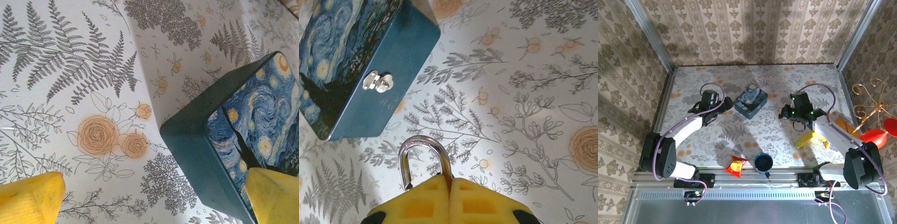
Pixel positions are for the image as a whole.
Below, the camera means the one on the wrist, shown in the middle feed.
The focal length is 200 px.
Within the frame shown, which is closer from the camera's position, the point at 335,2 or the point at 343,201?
the point at 335,2

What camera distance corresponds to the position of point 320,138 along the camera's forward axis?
21.6cm

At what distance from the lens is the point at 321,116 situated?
0.218m

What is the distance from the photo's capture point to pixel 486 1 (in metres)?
0.221

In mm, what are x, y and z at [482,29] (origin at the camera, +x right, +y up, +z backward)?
(37, 89, -221)

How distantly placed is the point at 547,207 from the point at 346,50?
0.244 m

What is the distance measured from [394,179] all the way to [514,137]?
0.160 m

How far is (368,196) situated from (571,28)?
307 mm

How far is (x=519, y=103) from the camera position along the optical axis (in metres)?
0.197

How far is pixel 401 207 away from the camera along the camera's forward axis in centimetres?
6.7

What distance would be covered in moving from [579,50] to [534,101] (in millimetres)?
58

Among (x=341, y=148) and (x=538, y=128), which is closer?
(x=538, y=128)

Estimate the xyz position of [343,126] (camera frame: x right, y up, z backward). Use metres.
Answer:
(-0.111, -0.015, -0.214)

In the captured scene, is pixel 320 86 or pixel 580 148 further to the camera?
pixel 320 86

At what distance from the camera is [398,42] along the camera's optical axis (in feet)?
0.654

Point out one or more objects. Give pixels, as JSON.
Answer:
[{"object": "padlock", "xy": [404, 165]}]

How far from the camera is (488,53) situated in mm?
215

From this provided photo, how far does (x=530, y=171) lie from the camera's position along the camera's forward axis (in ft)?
0.617
